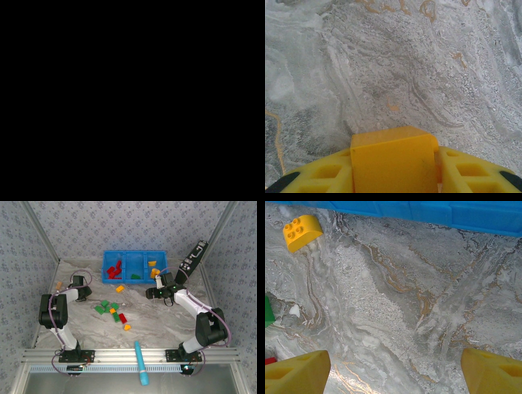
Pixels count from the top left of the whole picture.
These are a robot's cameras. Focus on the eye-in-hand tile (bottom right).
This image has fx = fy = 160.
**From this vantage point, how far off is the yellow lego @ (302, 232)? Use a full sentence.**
The yellow lego @ (302, 232) has a depth from the camera of 0.232 meters.

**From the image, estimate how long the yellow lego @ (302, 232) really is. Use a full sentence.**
End to end, the yellow lego @ (302, 232) spans about 0.059 meters.

